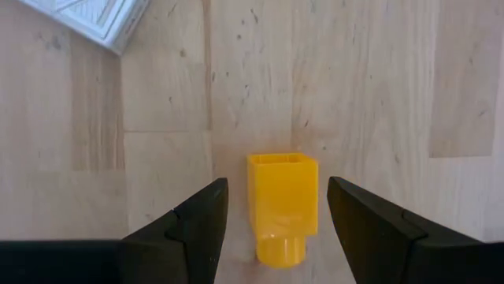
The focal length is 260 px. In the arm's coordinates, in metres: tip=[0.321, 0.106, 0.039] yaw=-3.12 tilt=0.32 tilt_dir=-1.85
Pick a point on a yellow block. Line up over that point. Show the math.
Yellow block: at (281, 206)
Going straight down, the gripper lands at: (273, 182)
Offset right in the picture ~ 0.004 m
Offset up in the picture ~ -0.012 m
Picture right, in the arm's axes = (cos(yaw), sin(yaw)) = (cos(-3.12), sin(-3.12)) = (-1.000, -0.022)
Picture up, in the arm's axes = (-sin(yaw), cos(yaw)) = (0.022, -1.000)
Move = offset right * picture right + offset up * picture up = 0.004 * (-1.000, -0.022) + (-0.012) * (0.022, -1.000) = (-0.004, 0.012) m
New position = tip + move = (0.321, 0.106) + (-0.004, 0.012) = (0.317, 0.118) m
Distance to move = sqrt((-0.004)**2 + 0.012**2) = 0.013 m
Lined up already (within 0.02 m)? 0.013 < 0.02, so yes
